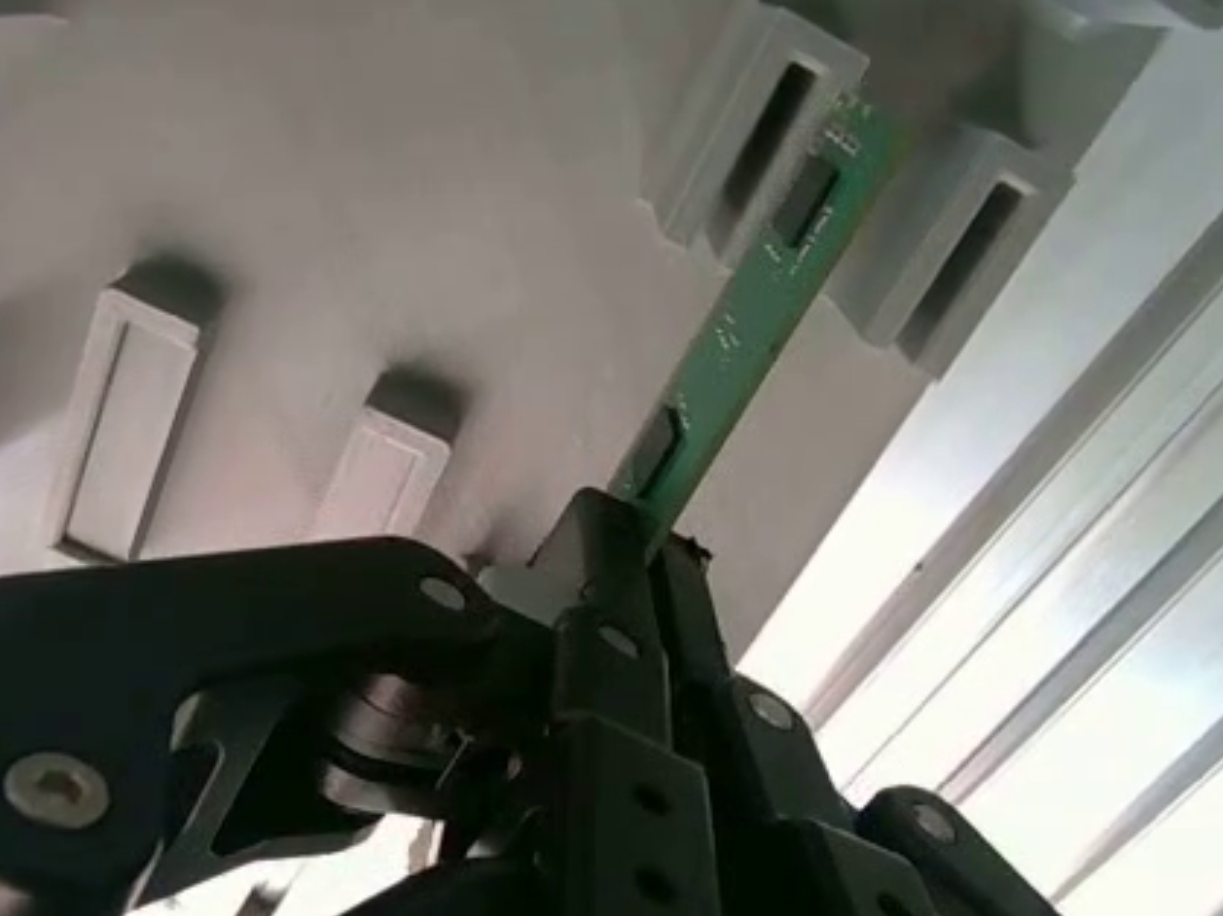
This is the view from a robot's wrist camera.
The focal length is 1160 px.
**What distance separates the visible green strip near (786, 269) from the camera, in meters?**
Around 0.155 meters.

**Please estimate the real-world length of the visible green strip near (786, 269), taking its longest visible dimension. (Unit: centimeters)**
Around 6.0 centimeters.

